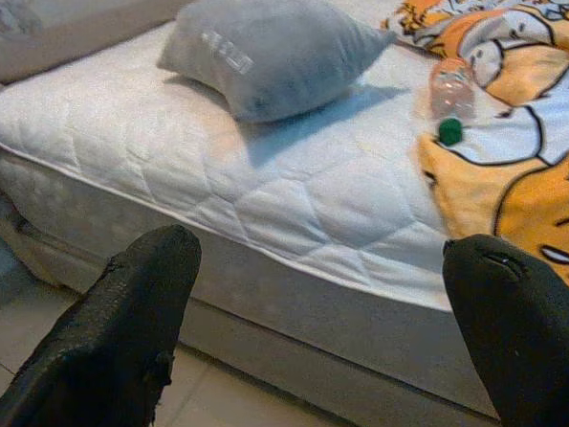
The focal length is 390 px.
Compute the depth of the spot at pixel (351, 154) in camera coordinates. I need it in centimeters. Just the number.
51.0
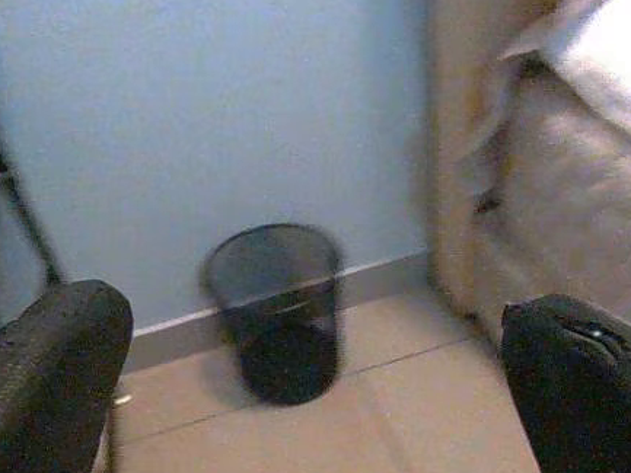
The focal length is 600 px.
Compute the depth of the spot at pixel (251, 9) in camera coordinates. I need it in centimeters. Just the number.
90.0
